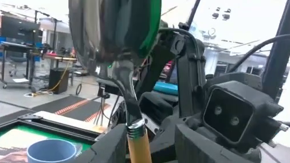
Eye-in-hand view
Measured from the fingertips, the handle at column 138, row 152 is 2.6 centimetres away.
